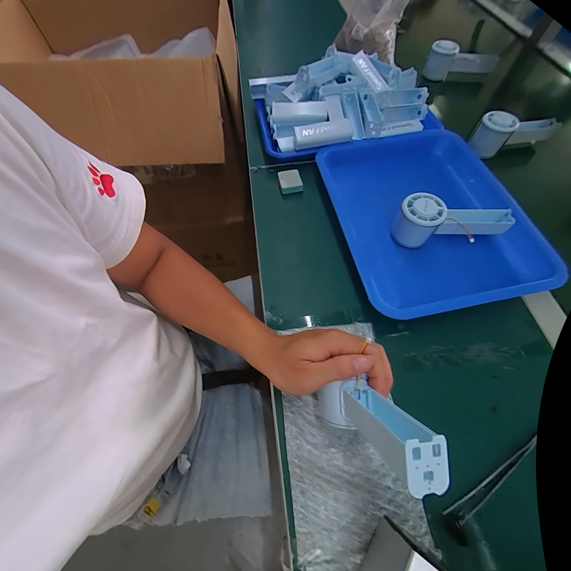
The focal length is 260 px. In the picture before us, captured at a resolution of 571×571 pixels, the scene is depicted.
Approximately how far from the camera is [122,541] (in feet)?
2.725

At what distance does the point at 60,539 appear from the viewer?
0.181m

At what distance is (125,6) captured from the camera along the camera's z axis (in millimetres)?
1069

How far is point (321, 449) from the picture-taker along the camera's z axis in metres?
0.269

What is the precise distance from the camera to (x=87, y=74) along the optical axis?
0.469 meters

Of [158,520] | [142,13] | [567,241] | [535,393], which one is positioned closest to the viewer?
[535,393]

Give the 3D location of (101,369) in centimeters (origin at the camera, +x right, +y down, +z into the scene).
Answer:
(-17.7, 8.1, 24.8)

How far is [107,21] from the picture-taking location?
119.4cm

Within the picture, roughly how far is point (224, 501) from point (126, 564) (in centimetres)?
80.4

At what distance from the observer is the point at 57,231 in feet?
0.658

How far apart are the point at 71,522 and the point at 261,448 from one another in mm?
276

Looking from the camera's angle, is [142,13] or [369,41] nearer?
[369,41]

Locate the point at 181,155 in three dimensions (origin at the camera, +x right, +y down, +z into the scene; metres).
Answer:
(-0.214, -0.267, 0.529)

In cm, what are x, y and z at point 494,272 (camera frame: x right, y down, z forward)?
(29.2, -1.8, 35.9)

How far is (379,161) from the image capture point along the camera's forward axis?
485 millimetres

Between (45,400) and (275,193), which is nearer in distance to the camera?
(45,400)

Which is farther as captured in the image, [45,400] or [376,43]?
[376,43]

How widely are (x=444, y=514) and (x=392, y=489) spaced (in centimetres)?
5.1

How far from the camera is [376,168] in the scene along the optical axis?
49.1 centimetres

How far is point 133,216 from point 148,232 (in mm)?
53

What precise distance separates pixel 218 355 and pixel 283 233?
0.249 m

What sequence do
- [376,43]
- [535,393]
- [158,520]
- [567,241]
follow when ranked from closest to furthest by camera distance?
[535,393]
[158,520]
[376,43]
[567,241]
